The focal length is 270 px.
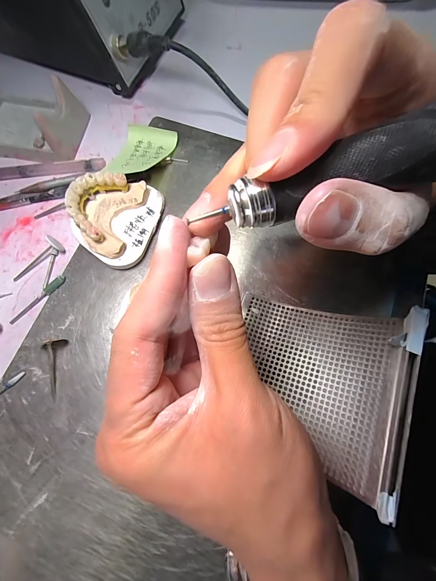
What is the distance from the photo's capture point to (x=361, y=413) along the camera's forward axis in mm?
151

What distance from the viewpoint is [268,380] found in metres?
0.189

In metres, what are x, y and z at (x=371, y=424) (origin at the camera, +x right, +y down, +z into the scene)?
(0.083, 0.073, 0.145)

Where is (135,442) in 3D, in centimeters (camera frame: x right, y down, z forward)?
(-2.8, 5.1, 8.9)

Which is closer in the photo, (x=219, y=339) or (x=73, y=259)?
(x=219, y=339)

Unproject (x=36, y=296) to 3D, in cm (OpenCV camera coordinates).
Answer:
(-15.0, 0.5, 22.0)

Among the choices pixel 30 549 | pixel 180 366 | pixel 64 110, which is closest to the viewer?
pixel 180 366

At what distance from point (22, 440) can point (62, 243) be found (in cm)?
15.6

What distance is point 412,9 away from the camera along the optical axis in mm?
326

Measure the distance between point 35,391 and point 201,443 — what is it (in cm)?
17.0

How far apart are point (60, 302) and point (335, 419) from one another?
0.718 ft

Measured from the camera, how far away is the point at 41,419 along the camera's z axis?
0.635 ft

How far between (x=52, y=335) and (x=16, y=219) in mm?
117

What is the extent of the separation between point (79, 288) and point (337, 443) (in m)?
0.216

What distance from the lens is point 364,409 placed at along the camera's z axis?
0.495ft

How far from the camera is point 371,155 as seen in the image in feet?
0.269

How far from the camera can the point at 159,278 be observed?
3.52 inches

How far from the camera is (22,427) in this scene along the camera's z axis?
0.630 feet

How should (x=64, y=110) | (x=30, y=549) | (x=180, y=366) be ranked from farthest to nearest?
(x=64, y=110) > (x=30, y=549) > (x=180, y=366)

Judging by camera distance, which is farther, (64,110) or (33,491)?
(64,110)

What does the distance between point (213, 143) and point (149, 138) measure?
0.210 ft

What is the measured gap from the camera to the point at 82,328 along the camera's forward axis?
0.213 m

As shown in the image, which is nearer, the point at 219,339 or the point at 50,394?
the point at 219,339
